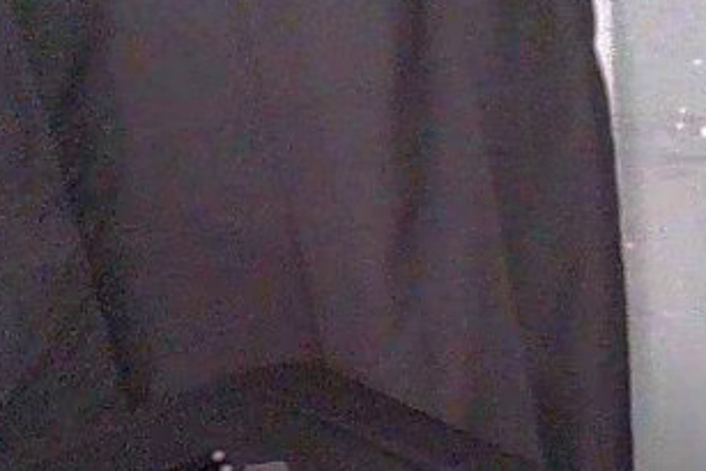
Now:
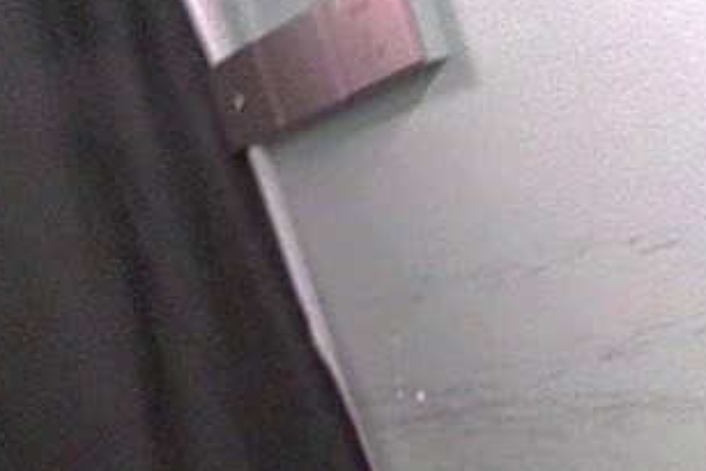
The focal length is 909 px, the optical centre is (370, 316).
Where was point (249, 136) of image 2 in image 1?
out of view
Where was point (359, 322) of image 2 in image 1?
[655, 32]
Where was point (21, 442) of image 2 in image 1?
[263, 81]
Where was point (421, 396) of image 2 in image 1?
out of view
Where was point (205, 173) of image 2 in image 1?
out of view
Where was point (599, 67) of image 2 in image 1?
out of view
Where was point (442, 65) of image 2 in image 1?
out of view
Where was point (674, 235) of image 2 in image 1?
out of view
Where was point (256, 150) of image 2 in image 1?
out of view
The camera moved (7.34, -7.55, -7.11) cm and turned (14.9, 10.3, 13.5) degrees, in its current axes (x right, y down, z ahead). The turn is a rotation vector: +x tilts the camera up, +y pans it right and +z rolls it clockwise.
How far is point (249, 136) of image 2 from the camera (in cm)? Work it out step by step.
In image 1: out of view, so can't triangulate
Estimated depth ≈ 91.2 cm
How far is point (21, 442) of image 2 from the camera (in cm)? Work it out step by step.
In image 1: (263, 81)
Lens distortion: small
With the camera's turn undone = (263, 81) rotated by (-14.9, -10.3, -13.5) degrees = (73, 367)
Disparity in y = 367 - 442 = -75 px
Pixels from centre = 367 - 316 = 51 px
Depth = (focal length · move down - pixels from centre · move ahead) / disparity = (909 · (-7.55) - 51 · (-7.11)) / (-75) = (-6862.95 - (-362.61)) / (-75) = -6500.34 / (-75) = 86.7 cm
